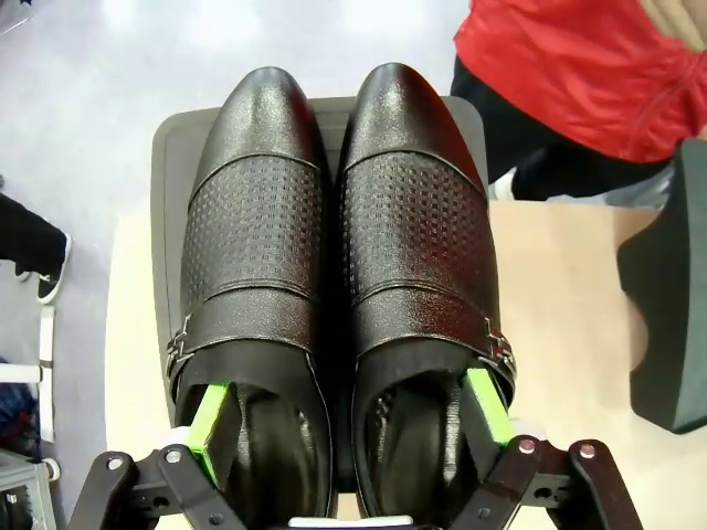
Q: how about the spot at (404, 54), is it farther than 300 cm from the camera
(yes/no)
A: no
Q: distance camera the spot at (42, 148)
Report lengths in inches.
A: 55 in
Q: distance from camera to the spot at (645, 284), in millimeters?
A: 294 mm
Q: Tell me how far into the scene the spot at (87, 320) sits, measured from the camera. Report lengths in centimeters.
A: 126 cm
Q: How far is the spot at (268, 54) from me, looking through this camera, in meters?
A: 1.47 m
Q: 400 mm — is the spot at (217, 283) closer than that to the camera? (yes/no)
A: yes
